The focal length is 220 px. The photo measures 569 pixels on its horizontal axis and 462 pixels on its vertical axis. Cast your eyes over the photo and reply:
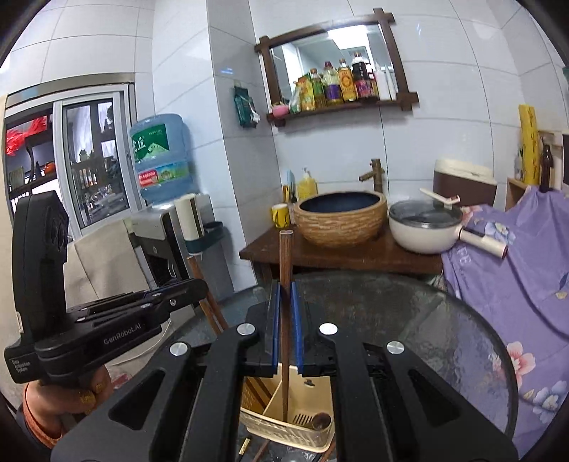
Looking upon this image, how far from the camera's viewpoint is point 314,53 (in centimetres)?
86.4

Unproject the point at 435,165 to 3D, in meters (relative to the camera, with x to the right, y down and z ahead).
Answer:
(0.642, -0.272, 0.737)

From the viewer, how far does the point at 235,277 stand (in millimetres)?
1111

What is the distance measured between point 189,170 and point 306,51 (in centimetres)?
87.9

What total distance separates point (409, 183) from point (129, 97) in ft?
5.066

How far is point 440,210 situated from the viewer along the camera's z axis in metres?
0.609

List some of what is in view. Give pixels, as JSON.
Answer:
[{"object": "water dispenser", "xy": [160, 227]}]

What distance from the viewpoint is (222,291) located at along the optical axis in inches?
42.69

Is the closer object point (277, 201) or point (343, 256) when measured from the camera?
point (343, 256)

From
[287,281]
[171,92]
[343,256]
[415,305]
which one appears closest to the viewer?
[287,281]

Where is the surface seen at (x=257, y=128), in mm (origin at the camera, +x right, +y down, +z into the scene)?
(-136, -520, 1033)

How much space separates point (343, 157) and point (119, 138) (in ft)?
3.881

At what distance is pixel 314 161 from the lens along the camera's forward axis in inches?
43.78

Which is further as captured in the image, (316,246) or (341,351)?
(316,246)

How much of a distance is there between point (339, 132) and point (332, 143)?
0.229 feet

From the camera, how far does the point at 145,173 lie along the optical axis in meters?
0.774

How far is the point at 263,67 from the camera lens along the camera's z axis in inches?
39.10

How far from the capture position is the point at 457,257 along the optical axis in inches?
21.23
